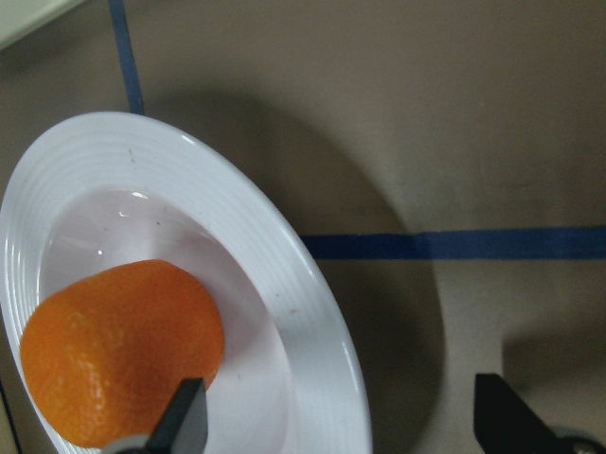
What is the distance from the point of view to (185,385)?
0.140 metres

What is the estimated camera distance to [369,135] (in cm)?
15.3

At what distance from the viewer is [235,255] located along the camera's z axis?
0.522 ft

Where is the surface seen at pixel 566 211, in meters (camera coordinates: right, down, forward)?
(0.077, -0.005, 0.129)

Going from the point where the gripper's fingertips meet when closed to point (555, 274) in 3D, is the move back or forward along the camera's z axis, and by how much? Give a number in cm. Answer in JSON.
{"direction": "back", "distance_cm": 2.6}

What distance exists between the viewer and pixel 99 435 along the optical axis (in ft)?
0.488

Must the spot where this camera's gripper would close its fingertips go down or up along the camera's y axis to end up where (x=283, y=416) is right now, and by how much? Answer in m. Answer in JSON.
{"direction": "down", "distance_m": 0.022}

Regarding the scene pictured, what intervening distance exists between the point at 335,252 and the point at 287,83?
0.066 m

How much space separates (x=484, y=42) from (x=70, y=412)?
0.587 feet

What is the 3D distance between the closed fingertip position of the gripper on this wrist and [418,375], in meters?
0.031

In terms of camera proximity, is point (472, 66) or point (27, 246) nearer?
point (472, 66)

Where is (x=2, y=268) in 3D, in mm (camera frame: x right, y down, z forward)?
(-163, 22, 237)

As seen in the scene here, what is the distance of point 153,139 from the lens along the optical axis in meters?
0.161

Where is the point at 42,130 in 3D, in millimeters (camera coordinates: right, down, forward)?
(-150, -55, 251)

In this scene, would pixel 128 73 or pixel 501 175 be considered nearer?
pixel 501 175

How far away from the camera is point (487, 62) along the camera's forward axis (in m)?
0.130

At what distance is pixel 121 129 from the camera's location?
0.552 ft

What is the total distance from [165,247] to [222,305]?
3.9 centimetres

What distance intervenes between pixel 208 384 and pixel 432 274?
10.5 centimetres

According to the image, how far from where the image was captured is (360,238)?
6.45 inches

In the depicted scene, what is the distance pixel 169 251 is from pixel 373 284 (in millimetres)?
98

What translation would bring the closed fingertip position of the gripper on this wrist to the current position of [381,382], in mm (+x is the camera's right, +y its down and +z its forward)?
(18, 4, 14)

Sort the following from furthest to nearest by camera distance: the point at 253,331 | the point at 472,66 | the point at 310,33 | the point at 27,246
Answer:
1. the point at 27,246
2. the point at 253,331
3. the point at 310,33
4. the point at 472,66

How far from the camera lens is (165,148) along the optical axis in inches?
6.28

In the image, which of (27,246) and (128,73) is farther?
(27,246)

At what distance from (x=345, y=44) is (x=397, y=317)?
99 mm

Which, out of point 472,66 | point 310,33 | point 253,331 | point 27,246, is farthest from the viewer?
point 27,246
